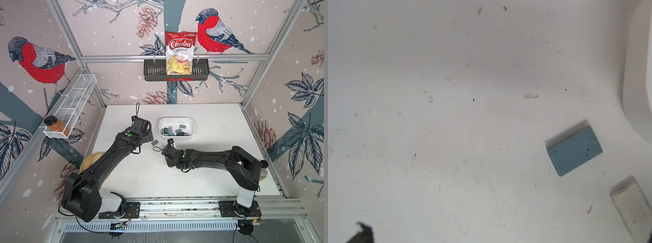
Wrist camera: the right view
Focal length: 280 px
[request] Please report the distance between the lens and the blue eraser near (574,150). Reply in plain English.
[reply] The depth is 24.9 cm.
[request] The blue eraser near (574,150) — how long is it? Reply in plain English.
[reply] I'd guess 4.5 cm.
